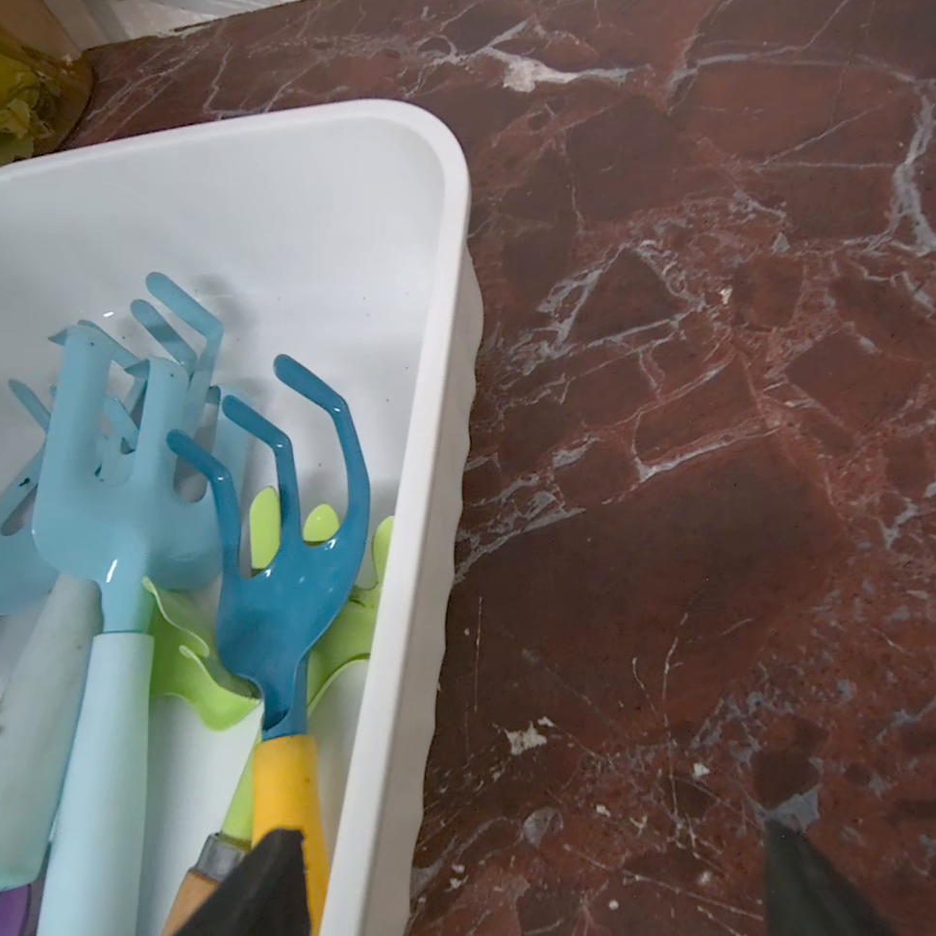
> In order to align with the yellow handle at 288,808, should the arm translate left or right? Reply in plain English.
From what I can see, left.
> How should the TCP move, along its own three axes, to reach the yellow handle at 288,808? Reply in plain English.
Go 6.7 centimeters left, 6.6 centimeters down and 6.0 centimeters forward.
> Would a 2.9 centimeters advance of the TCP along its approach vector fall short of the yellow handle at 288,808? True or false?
true
